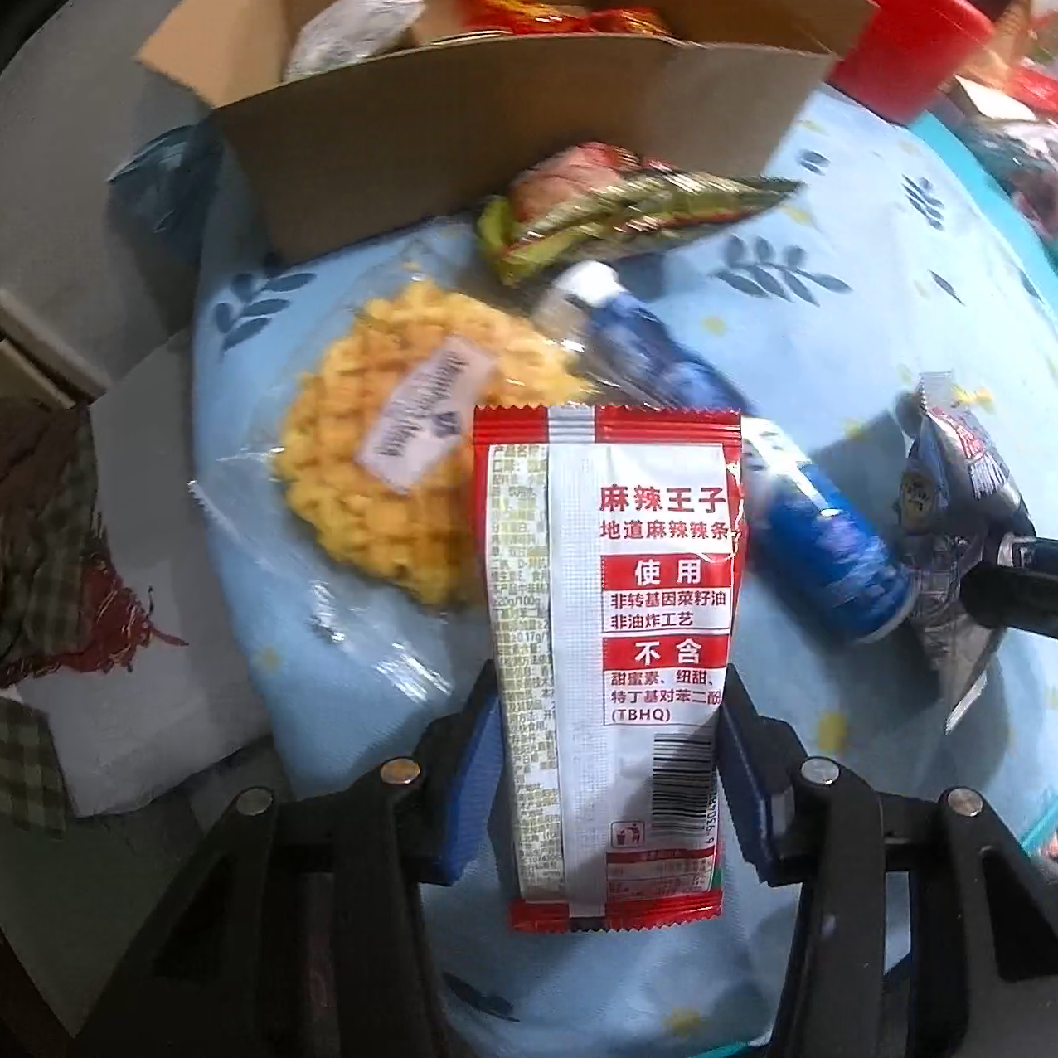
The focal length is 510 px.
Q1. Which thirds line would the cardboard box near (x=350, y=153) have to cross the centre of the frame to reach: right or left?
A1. Right

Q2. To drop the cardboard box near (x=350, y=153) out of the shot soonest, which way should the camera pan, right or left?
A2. Right

